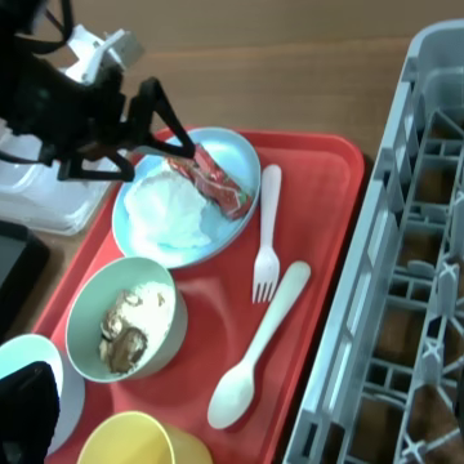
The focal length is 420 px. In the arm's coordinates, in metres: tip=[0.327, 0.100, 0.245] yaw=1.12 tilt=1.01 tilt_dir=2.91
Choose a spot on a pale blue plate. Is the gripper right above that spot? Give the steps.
Pale blue plate: pixel (230, 148)
Where the gripper would land: (368, 451)
Error right in the image ≈ -0.115 m
Error up in the image ≈ 0.307 m
Image right, in the arm's axes = (cos(yaw), sin(yaw)) = (cos(1.12), sin(1.12)) = (0.436, 0.900)
Image up, in the arm's axes = (-sin(yaw), cos(yaw)) = (-0.900, 0.436)
Move = error right · image right + error up · image up = -0.115 · (0.436, 0.900) + 0.307 · (-0.900, 0.436) = (-0.326, 0.030) m
New position = tip + move = (0.327, 0.100) + (-0.326, 0.030) = (0.001, 0.130) m
Distance to move = √((-0.326)² + 0.030²) = 0.327 m
Lined up (within 0.02 m)? 0.327 ≥ 0.02, so no
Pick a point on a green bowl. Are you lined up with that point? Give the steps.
Green bowl: pixel (126, 272)
Where the gripper would land: (368, 451)
Error right in the image ≈ -0.214 m
Error up in the image ≈ 0.160 m
Image right, in the arm's axes = (cos(yaw), sin(yaw)) = (cos(1.12), sin(1.12)) = (0.436, 0.900)
Image up, in the arm's axes = (-sin(yaw), cos(yaw)) = (-0.900, 0.436)
Move = error right · image right + error up · image up = -0.214 · (0.436, 0.900) + 0.160 · (-0.900, 0.436) = (-0.237, -0.123) m
New position = tip + move = (0.327, 0.100) + (-0.237, -0.123) = (0.090, -0.023) m
Distance to move = √((-0.237)² + (-0.123)²) = 0.267 m
Lined up (within 0.02 m)? 0.267 ≥ 0.02, so no
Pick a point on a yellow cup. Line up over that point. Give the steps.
Yellow cup: pixel (129, 440)
Where the gripper would land: (368, 451)
Error right in the image ≈ -0.170 m
Error up in the image ≈ 0.007 m
Image right, in the arm's axes = (cos(yaw), sin(yaw)) = (cos(1.12), sin(1.12)) = (0.436, 0.900)
Image up, in the arm's axes = (-sin(yaw), cos(yaw)) = (-0.900, 0.436)
Move = error right · image right + error up · image up = -0.170 · (0.436, 0.900) + 0.007 · (-0.900, 0.436) = (-0.080, -0.150) m
New position = tip + move = (0.327, 0.100) + (-0.080, -0.150) = (0.247, -0.050) m
Distance to move = √((-0.080)² + (-0.150)²) = 0.170 m
Lined up already (within 0.02 m)? 0.170 ≥ 0.02, so no
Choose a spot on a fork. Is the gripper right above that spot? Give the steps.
Fork: pixel (267, 264)
Where the gripper would land: (368, 451)
Error right in the image ≈ -0.074 m
Error up in the image ≈ 0.157 m
Image right, in the arm's axes = (cos(yaw), sin(yaw)) = (cos(1.12), sin(1.12)) = (0.436, 0.900)
Image up, in the arm's axes = (-sin(yaw), cos(yaw)) = (-0.900, 0.436)
Move = error right · image right + error up · image up = -0.074 · (0.436, 0.900) + 0.157 · (-0.900, 0.436) = (-0.174, 0.002) m
New position = tip + move = (0.327, 0.100) + (-0.174, 0.002) = (0.153, 0.102) m
Distance to move = √((-0.174)² + 0.002²) = 0.174 m
Lined up (within 0.02 m)? 0.174 ≥ 0.02, so no
